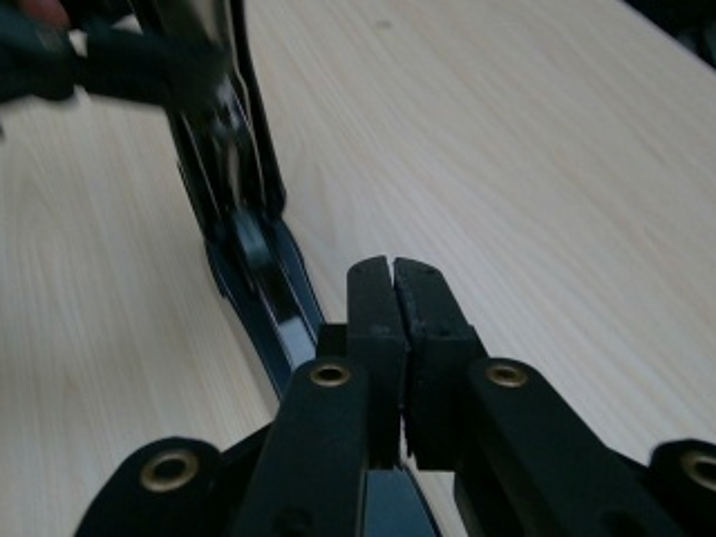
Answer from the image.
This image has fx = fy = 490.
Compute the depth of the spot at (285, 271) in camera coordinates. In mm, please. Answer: It's about 264 mm away.
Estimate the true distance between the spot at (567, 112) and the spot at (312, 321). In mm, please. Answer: approx 266 mm
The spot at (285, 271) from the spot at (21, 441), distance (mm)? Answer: It comes to 162 mm.
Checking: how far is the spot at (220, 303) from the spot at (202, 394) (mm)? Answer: My estimate is 55 mm.
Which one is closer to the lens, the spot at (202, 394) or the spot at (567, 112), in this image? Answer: Should be the spot at (202, 394).
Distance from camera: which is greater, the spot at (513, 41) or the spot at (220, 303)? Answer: I think the spot at (513, 41).
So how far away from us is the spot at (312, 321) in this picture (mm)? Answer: It's 261 mm away.
